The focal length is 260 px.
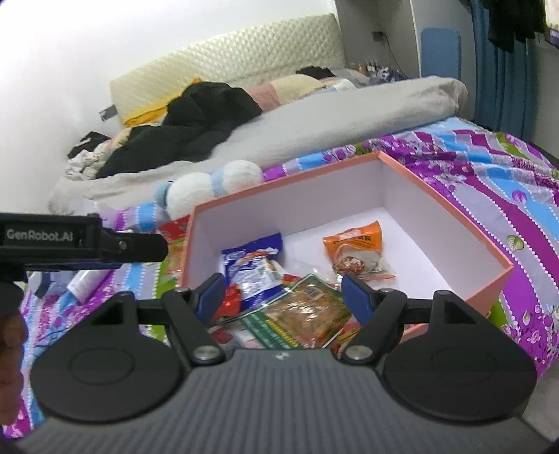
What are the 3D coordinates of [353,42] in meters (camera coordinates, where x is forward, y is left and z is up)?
(1.694, -0.560, 1.403)

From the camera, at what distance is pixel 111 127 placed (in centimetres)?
172.8

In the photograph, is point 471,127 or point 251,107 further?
point 251,107

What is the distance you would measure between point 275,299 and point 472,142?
684 millimetres

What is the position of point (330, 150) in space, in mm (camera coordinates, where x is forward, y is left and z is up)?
(612, -113, 161)

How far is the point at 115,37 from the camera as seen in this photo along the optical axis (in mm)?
1335

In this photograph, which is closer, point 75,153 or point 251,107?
point 251,107

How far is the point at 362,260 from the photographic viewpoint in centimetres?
34.8

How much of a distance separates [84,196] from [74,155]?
4.003ft

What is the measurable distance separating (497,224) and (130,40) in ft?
7.626

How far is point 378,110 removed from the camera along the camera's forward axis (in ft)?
2.398

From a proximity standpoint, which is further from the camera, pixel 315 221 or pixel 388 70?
pixel 388 70

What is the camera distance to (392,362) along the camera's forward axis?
0.050m

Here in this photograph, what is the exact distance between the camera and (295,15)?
1.561 meters

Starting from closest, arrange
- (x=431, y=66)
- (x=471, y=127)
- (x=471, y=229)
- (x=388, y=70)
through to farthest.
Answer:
(x=471, y=229) → (x=471, y=127) → (x=431, y=66) → (x=388, y=70)

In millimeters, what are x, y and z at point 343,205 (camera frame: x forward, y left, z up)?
(466, -108, 20)

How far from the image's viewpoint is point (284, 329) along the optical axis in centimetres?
27.3

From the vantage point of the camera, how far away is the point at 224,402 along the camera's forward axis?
40 millimetres

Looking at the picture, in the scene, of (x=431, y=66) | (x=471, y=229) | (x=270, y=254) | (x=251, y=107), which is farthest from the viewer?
(x=431, y=66)

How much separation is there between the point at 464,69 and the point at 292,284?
2.298 m

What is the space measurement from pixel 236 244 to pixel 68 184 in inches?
34.29

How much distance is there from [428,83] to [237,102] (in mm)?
742

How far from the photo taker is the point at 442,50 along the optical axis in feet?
3.928
